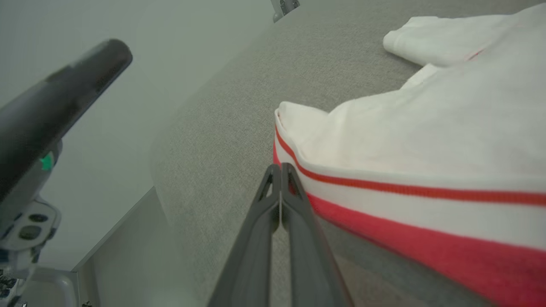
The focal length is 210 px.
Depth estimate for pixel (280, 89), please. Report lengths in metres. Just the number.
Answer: 0.265
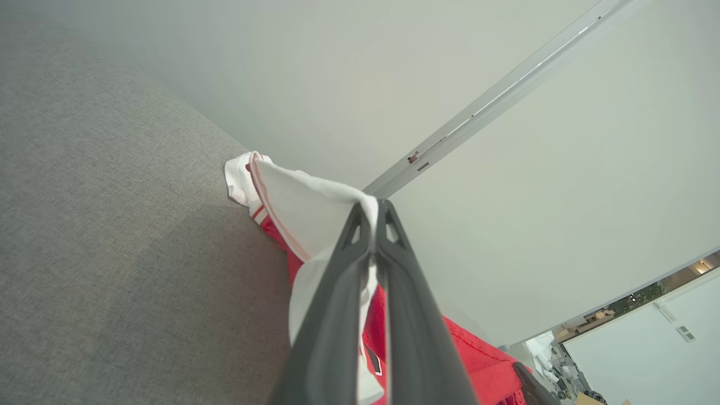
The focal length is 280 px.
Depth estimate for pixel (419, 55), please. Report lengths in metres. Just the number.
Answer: 0.589
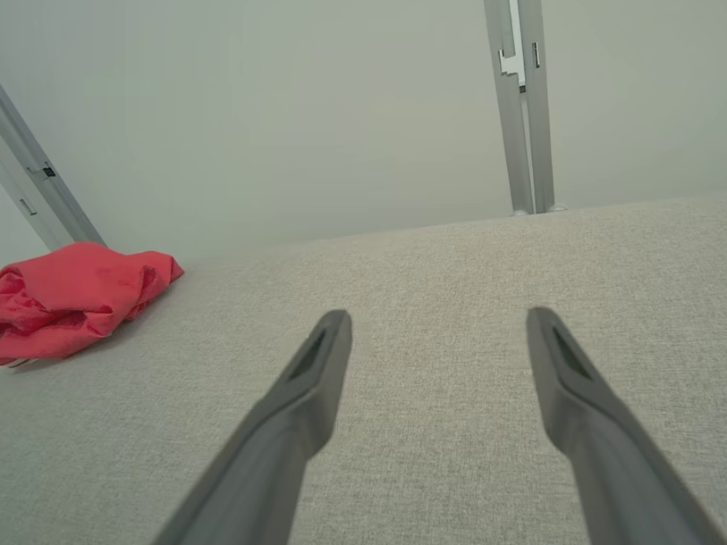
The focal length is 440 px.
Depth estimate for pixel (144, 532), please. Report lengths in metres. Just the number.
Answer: 0.277
